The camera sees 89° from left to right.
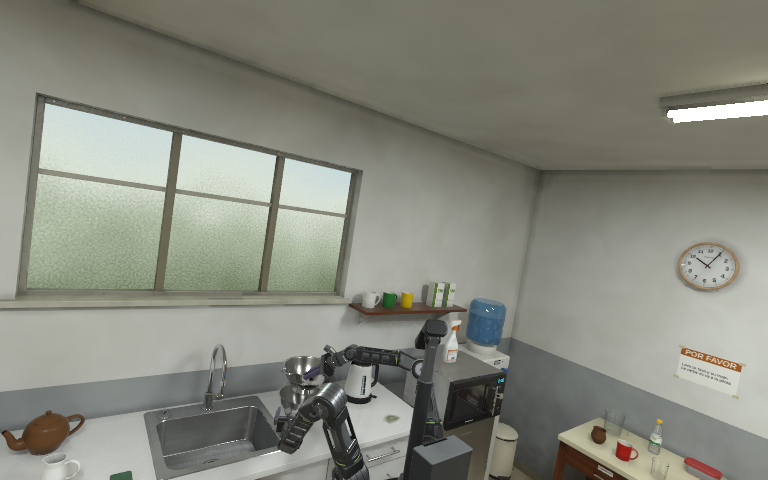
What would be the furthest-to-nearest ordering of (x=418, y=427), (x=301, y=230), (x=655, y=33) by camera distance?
(x=301, y=230) → (x=418, y=427) → (x=655, y=33)

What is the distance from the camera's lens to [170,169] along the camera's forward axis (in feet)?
5.94

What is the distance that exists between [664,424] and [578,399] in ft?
1.87

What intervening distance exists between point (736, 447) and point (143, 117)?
3646 millimetres

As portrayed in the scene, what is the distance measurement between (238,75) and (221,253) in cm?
89.4

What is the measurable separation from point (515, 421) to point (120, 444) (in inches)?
119.12

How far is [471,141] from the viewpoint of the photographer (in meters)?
2.79

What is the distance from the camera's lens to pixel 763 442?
2.22 m

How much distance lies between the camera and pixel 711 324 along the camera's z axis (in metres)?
2.45

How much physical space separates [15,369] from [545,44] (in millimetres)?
2309

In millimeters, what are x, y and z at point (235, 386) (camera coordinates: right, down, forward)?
(-797, 786, 2086)

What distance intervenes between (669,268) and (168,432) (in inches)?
123.70

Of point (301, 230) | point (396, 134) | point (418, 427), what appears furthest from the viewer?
point (396, 134)

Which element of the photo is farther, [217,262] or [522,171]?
[522,171]

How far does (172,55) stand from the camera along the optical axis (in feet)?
5.60

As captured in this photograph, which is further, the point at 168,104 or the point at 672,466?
the point at 672,466

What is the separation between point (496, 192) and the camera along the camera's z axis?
124.34 inches

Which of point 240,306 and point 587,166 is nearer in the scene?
point 240,306

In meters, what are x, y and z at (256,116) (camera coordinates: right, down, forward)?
(-0.641, -0.621, 1.954)

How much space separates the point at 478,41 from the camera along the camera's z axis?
4.287ft

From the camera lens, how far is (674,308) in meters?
2.61

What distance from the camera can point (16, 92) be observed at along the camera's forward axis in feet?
4.71

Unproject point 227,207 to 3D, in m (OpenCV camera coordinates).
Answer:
(-0.817, -0.170, 2.029)
